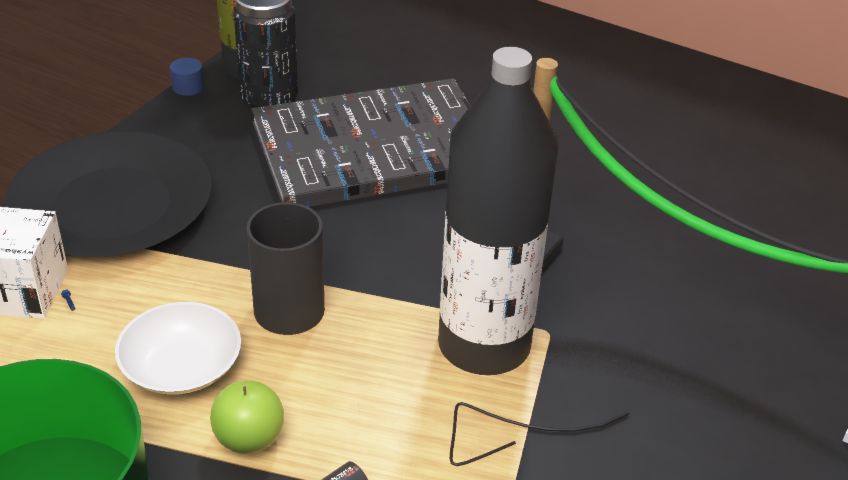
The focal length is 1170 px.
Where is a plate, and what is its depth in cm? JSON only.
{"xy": [114, 190], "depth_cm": 124.4}
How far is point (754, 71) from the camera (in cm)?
147.8
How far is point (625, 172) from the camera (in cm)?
107.0
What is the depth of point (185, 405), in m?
1.027
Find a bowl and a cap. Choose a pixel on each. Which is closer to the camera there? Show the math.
Bowl: at (178, 347), depth ≈ 107.4 cm
Cap: at (187, 76), depth ≈ 137.6 cm
Depths: 107.4 < 137.6
Closer: bowl
